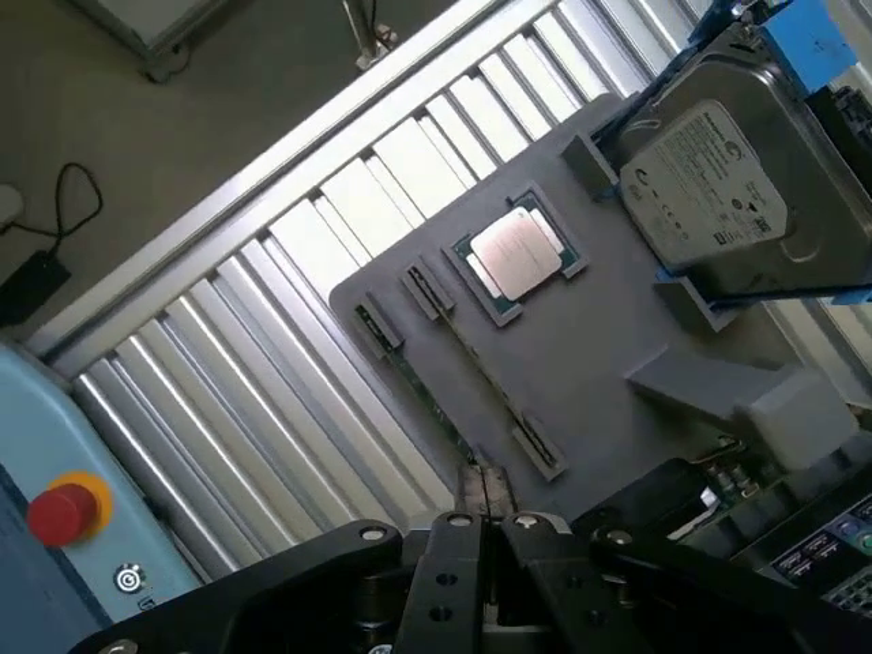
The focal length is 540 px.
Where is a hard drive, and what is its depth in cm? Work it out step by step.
Pixel: (740, 194)
Opposite edges: (668, 85), (806, 291)
Apparent size = √((806 - 668)² + (291 - 85)²) = 248 px
Actual size ≈ 9.9 cm
Depth = focal length · actual size / apparent size = 540 · 9.9 / 248 = 21.6 cm
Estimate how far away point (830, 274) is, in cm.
19.5
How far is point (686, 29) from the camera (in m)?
0.317
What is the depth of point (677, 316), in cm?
31.0
